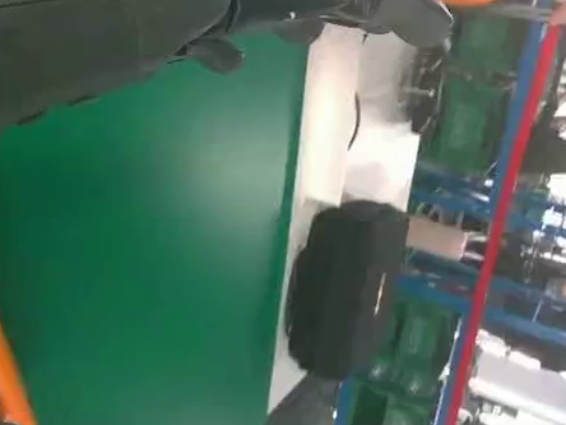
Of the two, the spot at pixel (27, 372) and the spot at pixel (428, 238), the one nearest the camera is the spot at pixel (27, 372).
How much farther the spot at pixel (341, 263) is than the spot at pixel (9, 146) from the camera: 44.6 cm.
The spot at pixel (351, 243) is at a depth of 82.2 cm.
